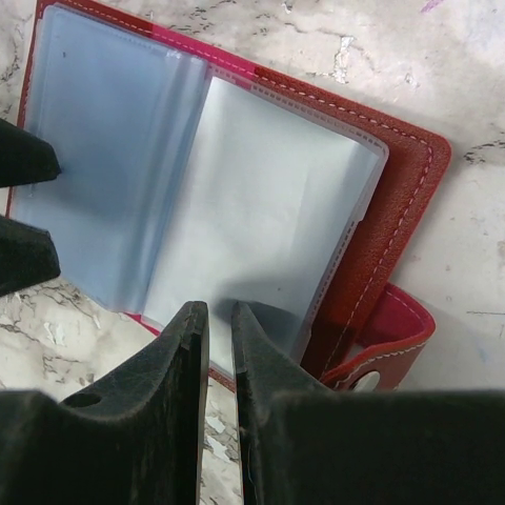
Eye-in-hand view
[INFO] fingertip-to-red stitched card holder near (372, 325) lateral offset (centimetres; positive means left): -4.4
